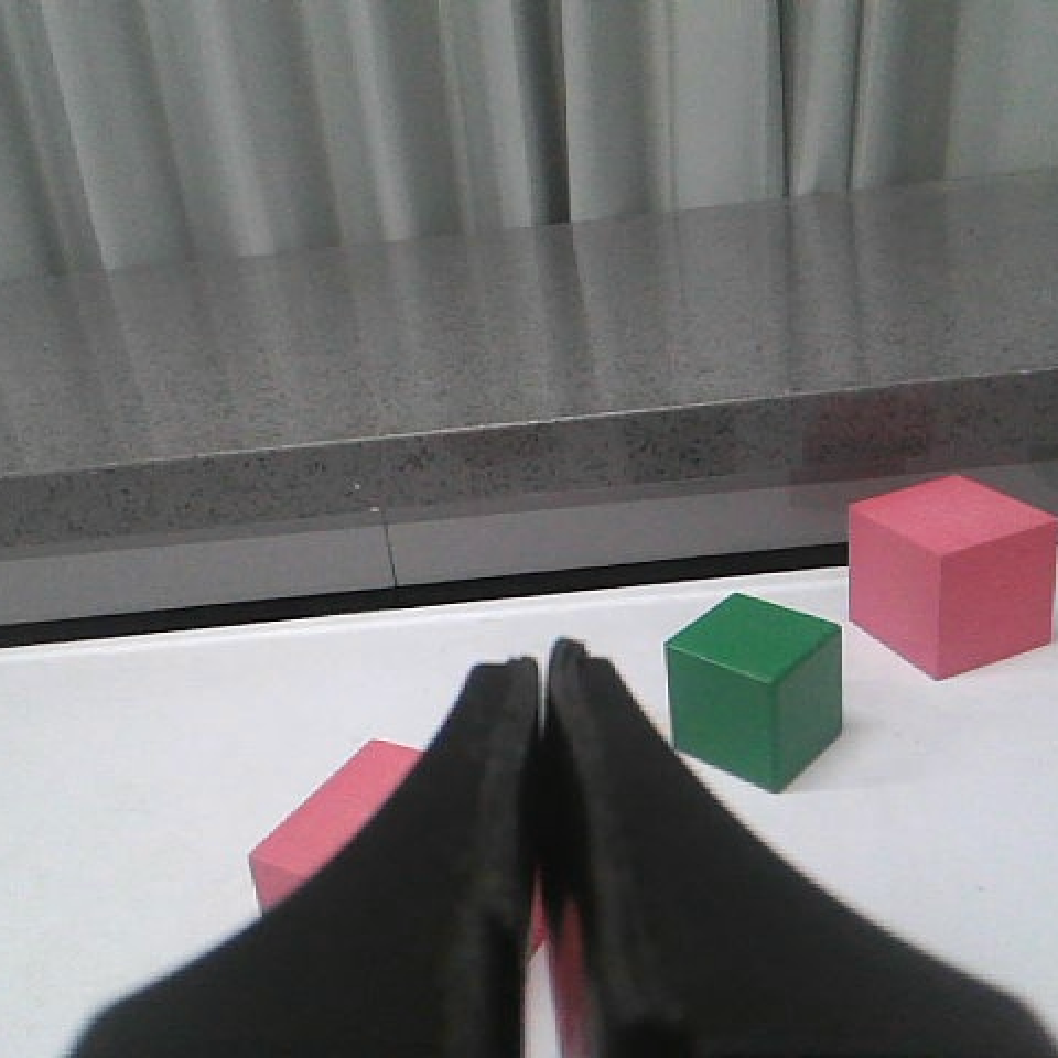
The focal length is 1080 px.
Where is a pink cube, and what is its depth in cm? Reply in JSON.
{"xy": [951, 556], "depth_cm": 43.6}
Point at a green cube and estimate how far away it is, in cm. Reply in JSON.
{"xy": [754, 666], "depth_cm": 39.3}
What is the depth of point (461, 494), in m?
0.545
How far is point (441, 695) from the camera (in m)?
0.489
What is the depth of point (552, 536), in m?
0.563
